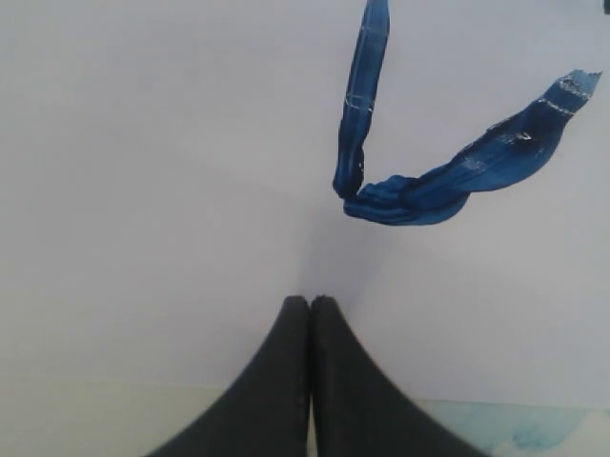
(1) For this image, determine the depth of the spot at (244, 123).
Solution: 156 mm
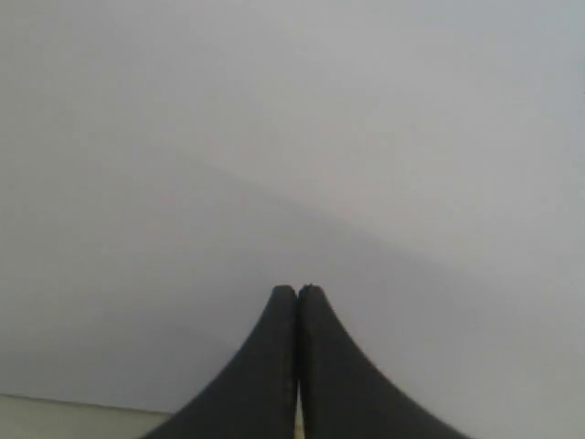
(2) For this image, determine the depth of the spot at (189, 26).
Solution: 196 mm
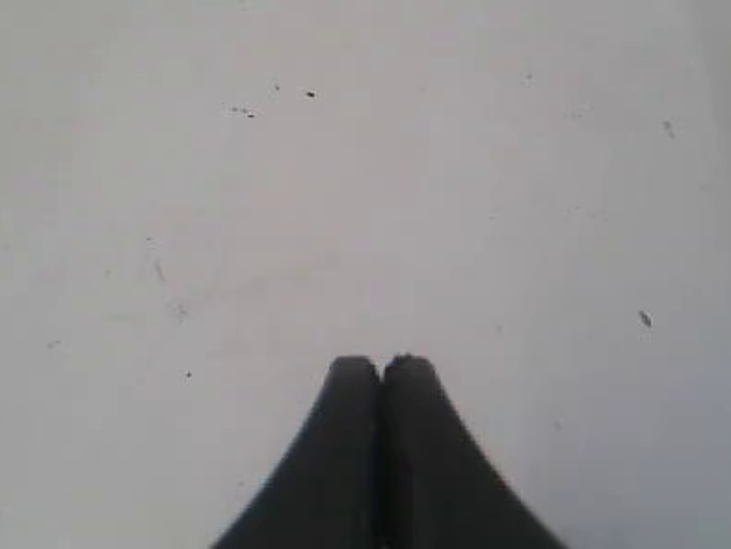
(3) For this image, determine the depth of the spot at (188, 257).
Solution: 274 mm
